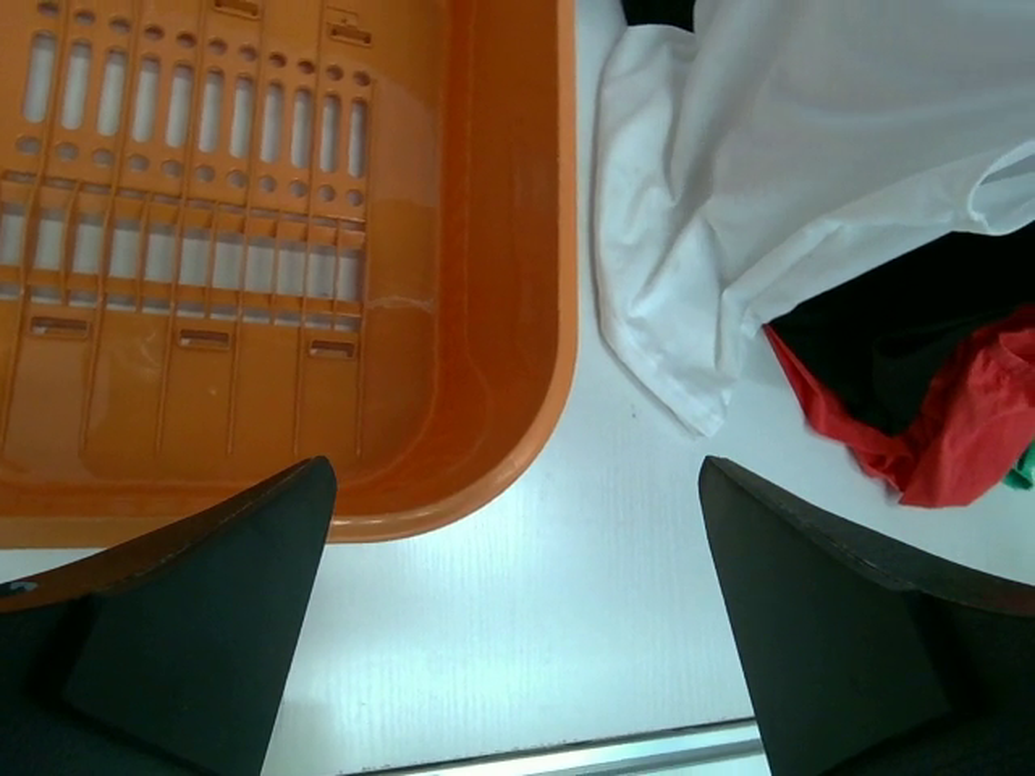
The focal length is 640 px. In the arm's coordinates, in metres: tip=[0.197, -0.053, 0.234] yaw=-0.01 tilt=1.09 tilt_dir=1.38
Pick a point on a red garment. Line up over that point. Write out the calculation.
Red garment: pixel (972, 429)
Spot straight below the gripper: (446, 483)
Error right in the image: about 0.406 m
Error up in the image: about 0.048 m
Image right, in the arm's axes = (cos(yaw), sin(yaw)) = (cos(-0.01), sin(-0.01)) = (1.000, -0.010)
Image up, in the arm's axes = (-sin(yaw), cos(yaw)) = (0.010, 1.000)
Move = error right * image right + error up * image up = 0.406 * (1.000, -0.010) + 0.048 * (0.010, 1.000) = (0.406, 0.044) m
Goal = tip + move = (0.197, -0.053) + (0.406, 0.044) = (0.603, -0.009) m
Length of the move = sqrt(0.406^2 + 0.044^2) = 0.408 m
Lined up before moving (within 0.02 m)? 0.408 >= 0.02, so no
